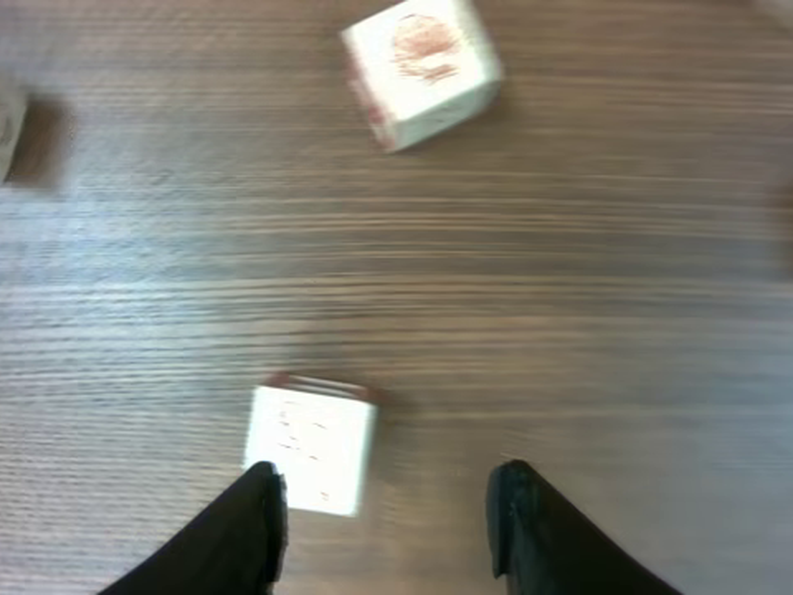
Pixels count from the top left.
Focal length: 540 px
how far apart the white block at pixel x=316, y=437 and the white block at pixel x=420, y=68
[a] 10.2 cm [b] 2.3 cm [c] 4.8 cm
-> a
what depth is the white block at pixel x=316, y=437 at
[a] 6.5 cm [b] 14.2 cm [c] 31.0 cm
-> b
